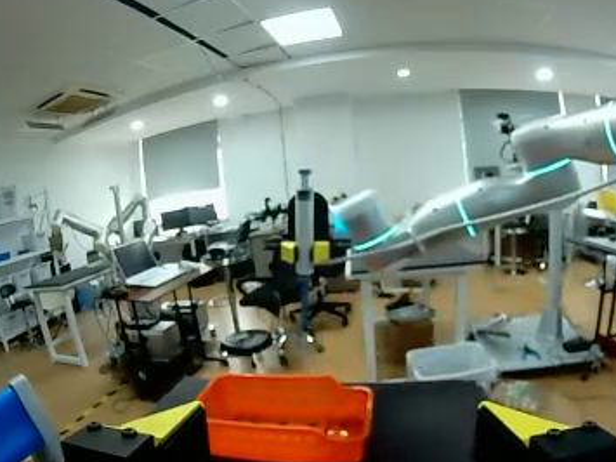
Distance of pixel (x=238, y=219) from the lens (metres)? Pixel (x=238, y=219) sits about 5.73m away.
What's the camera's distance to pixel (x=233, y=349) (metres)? That's 1.98m.
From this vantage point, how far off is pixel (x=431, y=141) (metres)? About 4.91m.
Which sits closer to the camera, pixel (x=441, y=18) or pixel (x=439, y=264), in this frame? Pixel (x=439, y=264) is in front.
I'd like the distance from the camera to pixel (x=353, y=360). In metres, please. Estimated at 2.43m.
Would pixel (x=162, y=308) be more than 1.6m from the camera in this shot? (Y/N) Y
